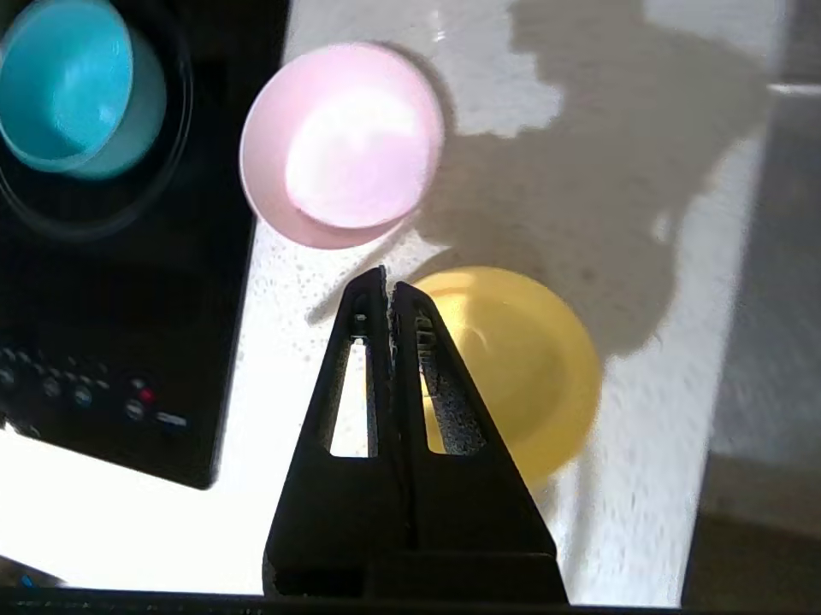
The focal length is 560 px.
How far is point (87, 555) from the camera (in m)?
0.42
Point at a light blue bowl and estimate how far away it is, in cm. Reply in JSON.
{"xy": [68, 86], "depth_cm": 41.6}
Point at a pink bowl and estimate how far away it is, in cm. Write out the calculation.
Position in the image: (340, 145)
Edge pixels: (293, 241), (389, 49)
Span in pixels = sqrt((389 - 293)**2 + (241 - 49)**2) = 215 px
Physical span ~ 13.2 cm
Distance = focal length * physical span / span in pixels = 560 * 13.2 / 215 = 34.4 cm
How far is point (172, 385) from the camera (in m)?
0.39
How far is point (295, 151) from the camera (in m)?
0.37
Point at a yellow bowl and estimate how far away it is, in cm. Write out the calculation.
Position in the image: (516, 366)
Edge pixels: (477, 266), (580, 450)
Span in pixels = sqrt((580 - 477)**2 + (450 - 266)**2) = 211 px
Physical span ~ 10.5 cm
Distance = focal length * physical span / span in pixels = 560 * 10.5 / 211 = 27.9 cm
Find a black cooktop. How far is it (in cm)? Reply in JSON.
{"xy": [81, 300], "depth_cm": 41.9}
